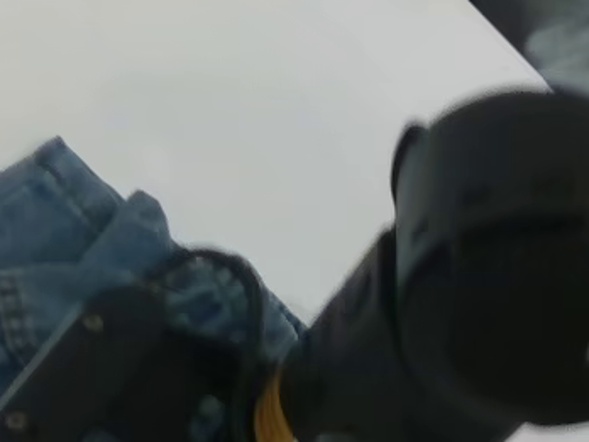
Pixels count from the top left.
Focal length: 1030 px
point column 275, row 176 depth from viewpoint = 49.2cm
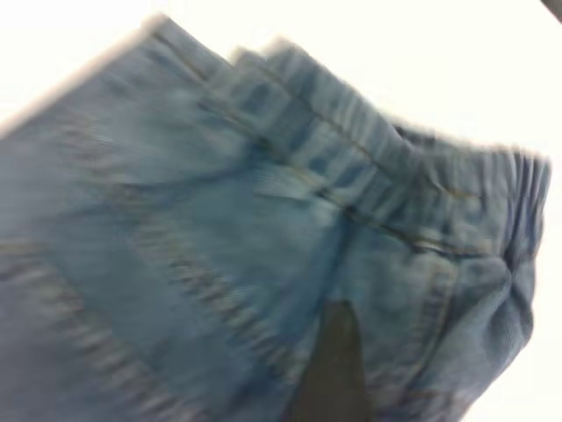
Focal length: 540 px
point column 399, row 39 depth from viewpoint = 33.2cm
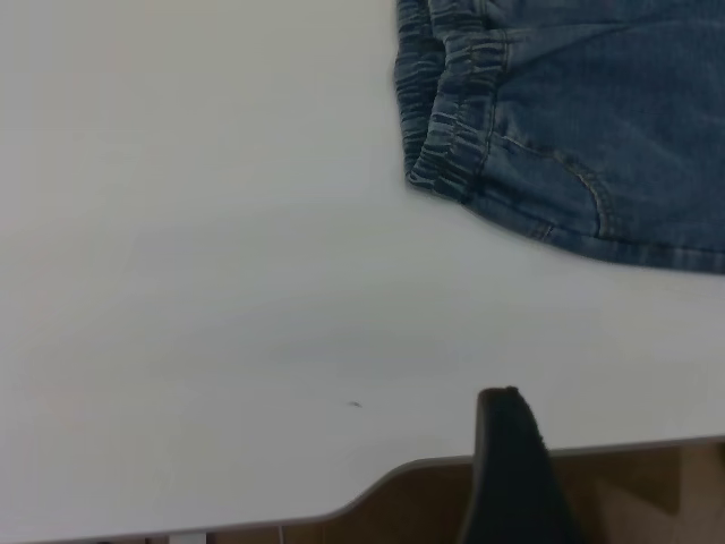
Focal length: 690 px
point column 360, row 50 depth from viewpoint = 53.7cm
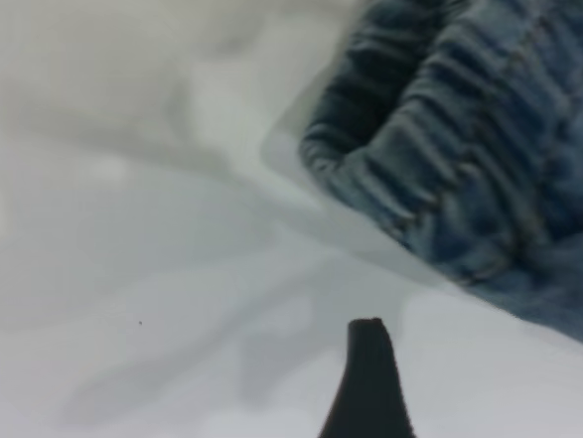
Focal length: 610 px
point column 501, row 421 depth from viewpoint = 18.2cm
